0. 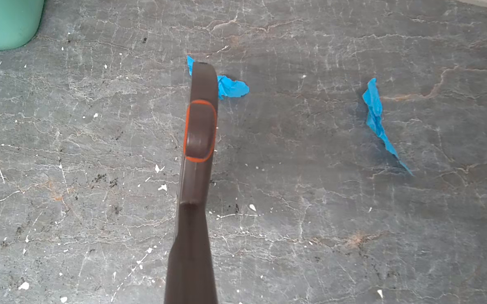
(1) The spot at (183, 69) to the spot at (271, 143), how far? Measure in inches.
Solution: Around 5.9 inches.
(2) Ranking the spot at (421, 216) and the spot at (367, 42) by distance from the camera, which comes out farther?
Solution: The spot at (367, 42) lies farther out.
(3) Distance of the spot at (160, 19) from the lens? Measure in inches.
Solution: 15.9 inches, roughly.
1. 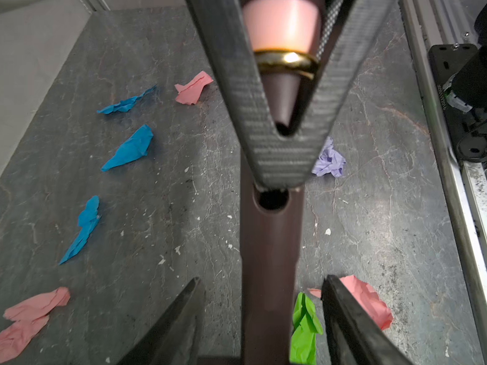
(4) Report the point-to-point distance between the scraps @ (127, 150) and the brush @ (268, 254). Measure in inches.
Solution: It's about 14.1 inches.
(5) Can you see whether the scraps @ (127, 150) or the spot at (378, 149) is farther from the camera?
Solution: The scraps @ (127, 150), by depth.
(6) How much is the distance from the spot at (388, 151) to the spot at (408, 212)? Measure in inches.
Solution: Approximately 3.3 inches.
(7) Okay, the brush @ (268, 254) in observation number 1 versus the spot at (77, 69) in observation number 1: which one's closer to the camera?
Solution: the brush @ (268, 254) in observation number 1
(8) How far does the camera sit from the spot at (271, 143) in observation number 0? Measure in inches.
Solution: About 14.1 inches from the camera.
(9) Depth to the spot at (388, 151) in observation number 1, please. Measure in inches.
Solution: The depth is 11.1 inches.
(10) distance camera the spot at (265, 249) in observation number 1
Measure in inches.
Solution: Roughly 2.8 inches from the viewpoint.
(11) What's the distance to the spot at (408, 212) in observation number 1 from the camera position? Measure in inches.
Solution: The spot at (408, 212) in observation number 1 sits about 10.0 inches away.
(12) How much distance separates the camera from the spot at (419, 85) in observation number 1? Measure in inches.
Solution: Roughly 12.2 inches from the viewpoint.
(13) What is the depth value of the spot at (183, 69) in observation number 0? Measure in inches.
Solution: Looks like 15.0 inches.
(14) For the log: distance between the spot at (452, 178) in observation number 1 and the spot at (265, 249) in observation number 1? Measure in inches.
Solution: Close to 13.0 inches.
